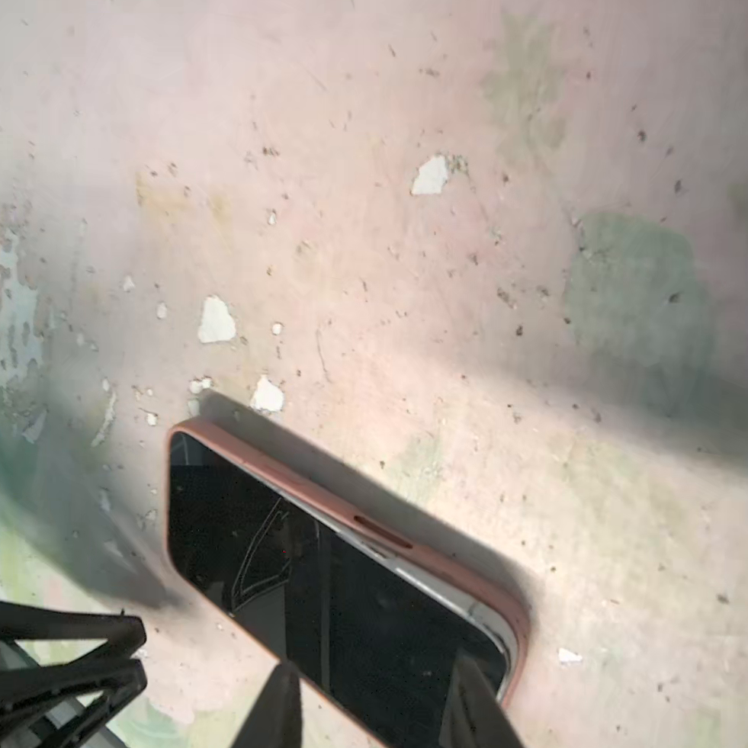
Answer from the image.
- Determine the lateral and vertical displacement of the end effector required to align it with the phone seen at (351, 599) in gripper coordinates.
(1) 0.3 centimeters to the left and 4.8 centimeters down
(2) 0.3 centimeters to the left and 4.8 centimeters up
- (1) 0.3 centimeters to the left and 4.8 centimeters down
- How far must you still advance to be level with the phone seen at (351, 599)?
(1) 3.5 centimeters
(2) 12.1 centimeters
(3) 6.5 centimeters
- (3) 6.5 centimeters
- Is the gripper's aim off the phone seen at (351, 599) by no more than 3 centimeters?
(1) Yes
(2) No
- (2) No
